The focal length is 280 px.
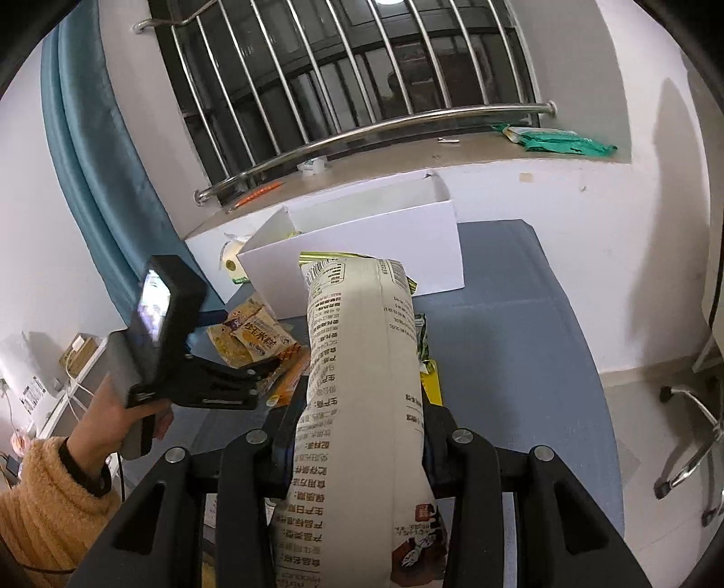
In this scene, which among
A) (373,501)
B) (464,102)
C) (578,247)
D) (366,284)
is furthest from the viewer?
(464,102)

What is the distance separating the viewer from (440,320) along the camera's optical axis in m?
0.310

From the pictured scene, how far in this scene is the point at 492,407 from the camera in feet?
0.684

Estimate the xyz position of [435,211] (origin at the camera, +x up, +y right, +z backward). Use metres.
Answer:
(0.108, 0.085, -0.279)

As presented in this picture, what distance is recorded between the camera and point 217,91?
759mm

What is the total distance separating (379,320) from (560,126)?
96.0 cm

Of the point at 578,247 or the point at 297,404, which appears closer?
the point at 297,404

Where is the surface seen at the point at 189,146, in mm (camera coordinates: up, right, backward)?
(603, -611, -745)

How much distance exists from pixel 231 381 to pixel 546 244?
59.4 centimetres

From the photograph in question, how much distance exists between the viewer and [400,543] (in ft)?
0.156

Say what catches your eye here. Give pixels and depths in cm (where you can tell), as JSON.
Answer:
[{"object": "white box", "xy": [363, 248]}, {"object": "steel rail", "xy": [362, 131], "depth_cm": 77.5}, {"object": "tall cream snack bag", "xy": [362, 385], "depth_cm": 8.3}, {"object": "corn-snack packet", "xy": [254, 344], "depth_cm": 30.9}, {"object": "green packet", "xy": [561, 138], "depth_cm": 37.2}]

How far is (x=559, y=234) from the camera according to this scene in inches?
17.50

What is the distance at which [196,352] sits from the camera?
41.4 cm

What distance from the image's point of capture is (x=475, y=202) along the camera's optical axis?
1.509 feet

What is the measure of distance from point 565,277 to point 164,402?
2.369ft

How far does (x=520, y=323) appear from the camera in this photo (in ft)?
0.873

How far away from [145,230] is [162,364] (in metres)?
0.629

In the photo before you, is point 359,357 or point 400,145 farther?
point 400,145
